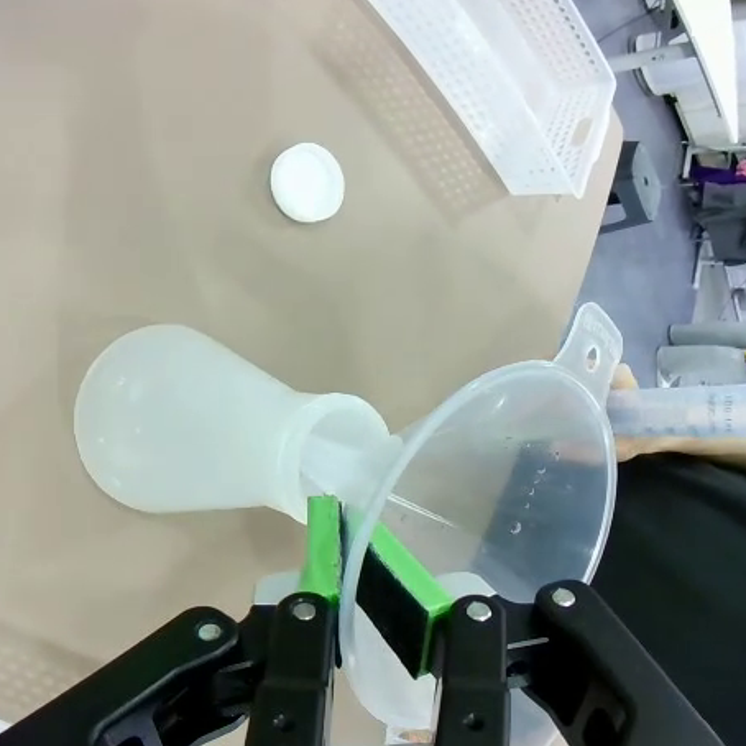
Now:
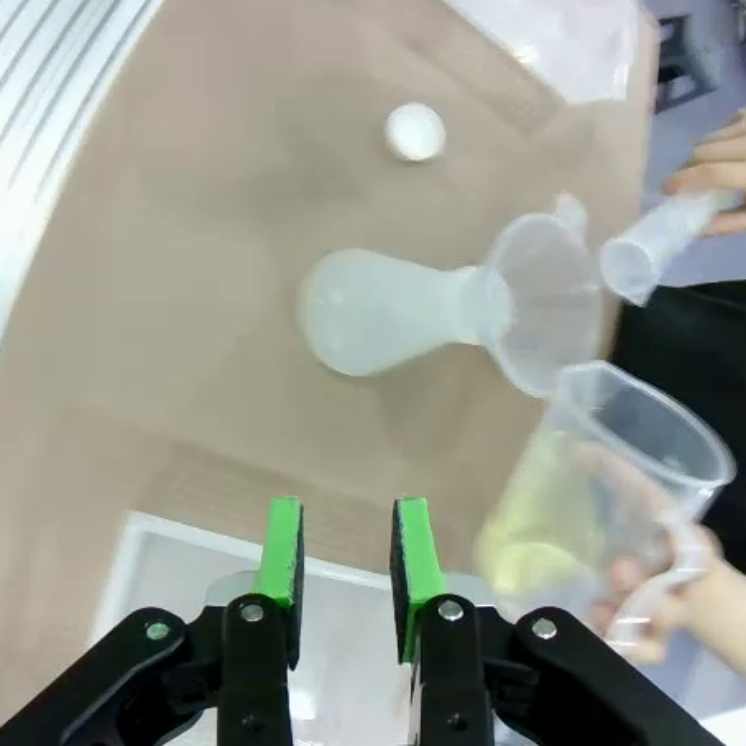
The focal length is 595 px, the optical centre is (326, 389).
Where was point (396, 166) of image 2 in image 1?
[274, 223]
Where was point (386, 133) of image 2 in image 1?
[270, 178]
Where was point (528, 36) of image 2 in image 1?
[483, 97]
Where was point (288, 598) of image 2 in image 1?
on the gripper
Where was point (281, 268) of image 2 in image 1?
[68, 333]
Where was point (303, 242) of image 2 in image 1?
[109, 301]
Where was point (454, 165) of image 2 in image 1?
[351, 236]
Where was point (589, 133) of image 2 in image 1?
[528, 234]
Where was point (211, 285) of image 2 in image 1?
out of view
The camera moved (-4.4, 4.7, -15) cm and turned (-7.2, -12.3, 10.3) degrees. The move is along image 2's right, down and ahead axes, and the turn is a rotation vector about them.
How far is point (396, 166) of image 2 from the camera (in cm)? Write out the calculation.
In image 1: (274, 223)
Lens distortion: too large to triangulate
Estimated depth ≈ 51.2 cm
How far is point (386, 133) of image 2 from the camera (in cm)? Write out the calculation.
In image 1: (270, 178)
Lens distortion: too large to triangulate
Estimated depth ≈ 50.5 cm
